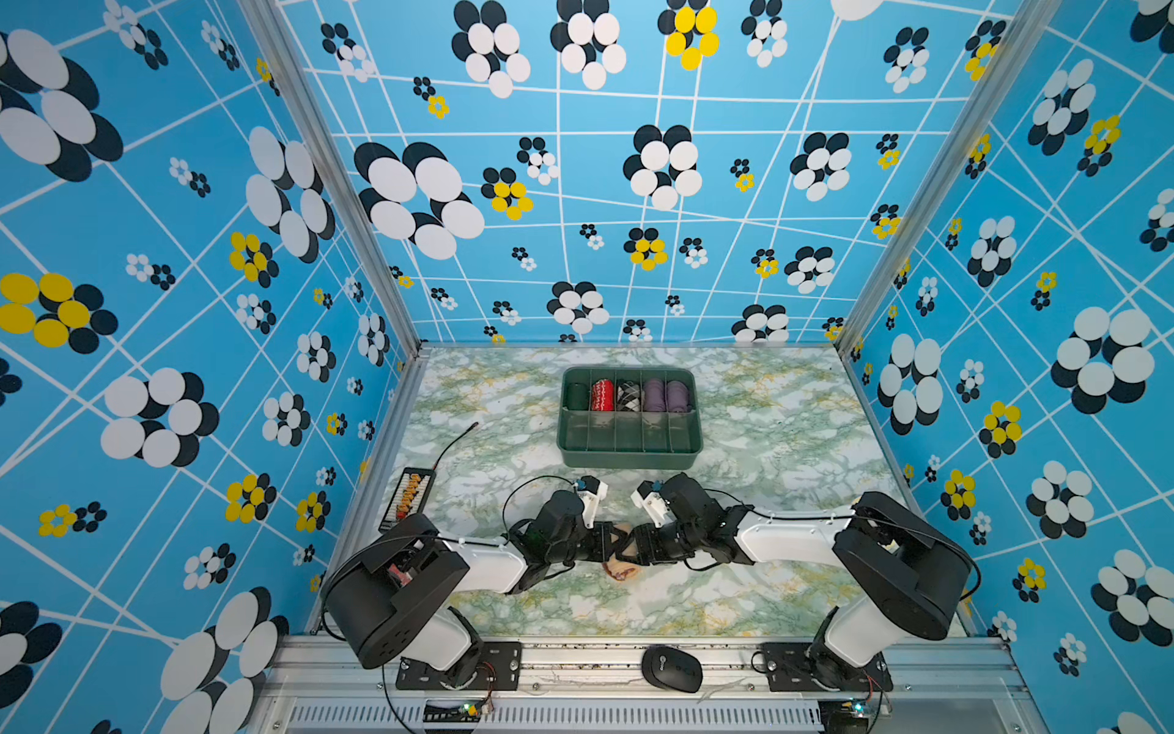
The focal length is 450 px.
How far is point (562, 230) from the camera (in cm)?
101.2
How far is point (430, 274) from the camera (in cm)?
108.8
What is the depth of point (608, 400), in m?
1.03
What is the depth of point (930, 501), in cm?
94.5
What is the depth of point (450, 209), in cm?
95.7
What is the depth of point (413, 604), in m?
0.44
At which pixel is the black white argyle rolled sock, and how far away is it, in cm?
(628, 392), 104.4 cm
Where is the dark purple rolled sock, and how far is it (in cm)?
(677, 391), 104.6 cm
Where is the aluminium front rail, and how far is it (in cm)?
(315, 684), 73.8 cm
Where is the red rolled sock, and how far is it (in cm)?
(603, 391), 104.9 cm
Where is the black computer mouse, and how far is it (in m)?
(664, 667), 0.727 m
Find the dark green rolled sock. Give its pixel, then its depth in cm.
(578, 394), 105.0 cm
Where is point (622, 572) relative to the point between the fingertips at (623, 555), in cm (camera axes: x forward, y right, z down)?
-2.7, -0.4, 2.2
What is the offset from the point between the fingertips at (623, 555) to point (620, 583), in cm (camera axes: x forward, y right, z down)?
-1.6, -0.7, 4.7
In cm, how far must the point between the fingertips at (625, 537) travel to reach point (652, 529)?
9.7
